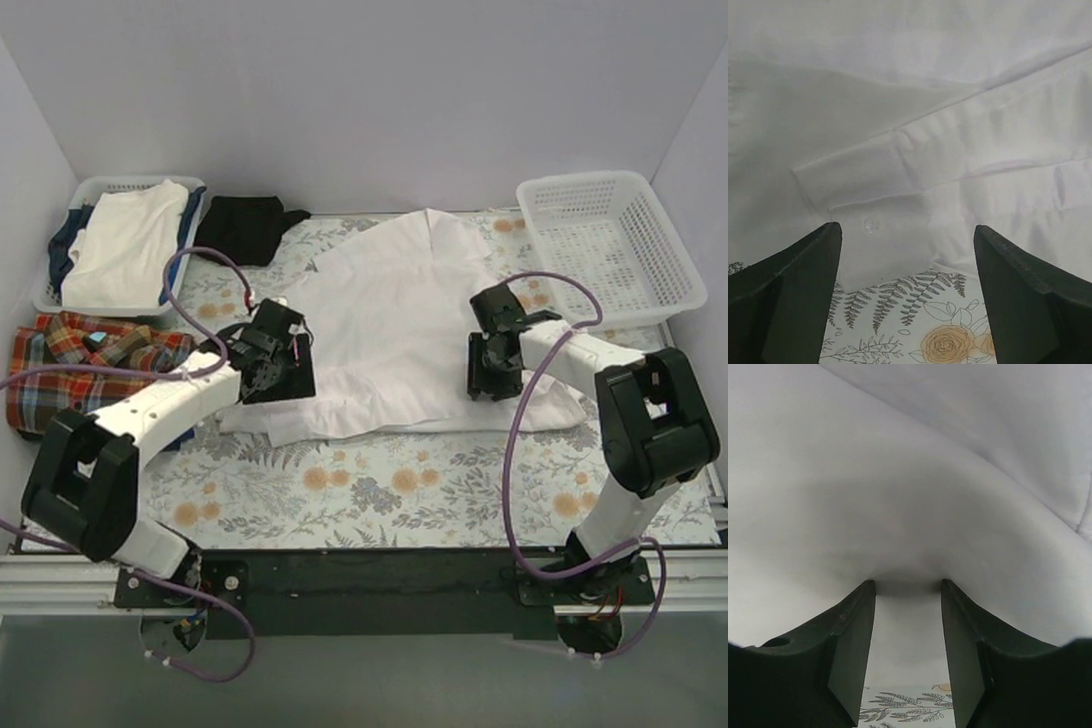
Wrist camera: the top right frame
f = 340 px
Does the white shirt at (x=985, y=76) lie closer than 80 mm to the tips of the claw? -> nope
